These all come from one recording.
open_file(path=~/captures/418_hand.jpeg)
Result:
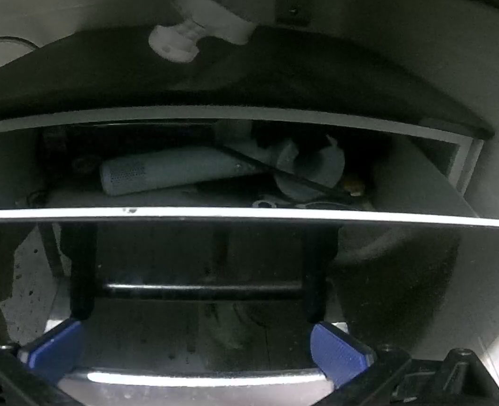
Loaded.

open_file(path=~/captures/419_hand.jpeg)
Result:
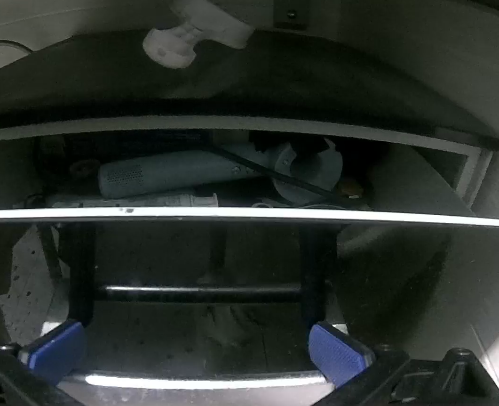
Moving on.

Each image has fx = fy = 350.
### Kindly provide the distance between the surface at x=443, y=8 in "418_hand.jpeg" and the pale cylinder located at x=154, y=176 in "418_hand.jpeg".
Approximately 33.3 centimetres.

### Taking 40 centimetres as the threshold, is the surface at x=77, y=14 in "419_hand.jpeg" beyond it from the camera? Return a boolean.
true

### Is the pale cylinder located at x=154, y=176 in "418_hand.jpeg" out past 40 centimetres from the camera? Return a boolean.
false

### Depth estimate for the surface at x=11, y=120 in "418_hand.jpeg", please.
20.8 centimetres from the camera.

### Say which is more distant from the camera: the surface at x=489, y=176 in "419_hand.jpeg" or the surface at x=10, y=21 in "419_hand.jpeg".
the surface at x=10, y=21 in "419_hand.jpeg"

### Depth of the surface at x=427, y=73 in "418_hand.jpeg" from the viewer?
Somewhere near 33.0 centimetres.

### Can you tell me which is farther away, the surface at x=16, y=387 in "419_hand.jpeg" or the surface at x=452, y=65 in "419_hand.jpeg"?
The surface at x=452, y=65 in "419_hand.jpeg" is further.

